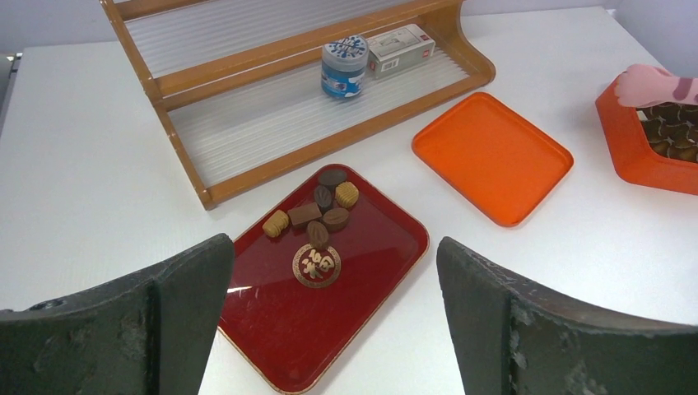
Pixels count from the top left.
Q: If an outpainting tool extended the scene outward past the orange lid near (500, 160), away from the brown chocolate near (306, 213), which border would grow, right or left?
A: Right.
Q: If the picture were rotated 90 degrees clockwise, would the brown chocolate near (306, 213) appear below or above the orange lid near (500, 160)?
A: Above.
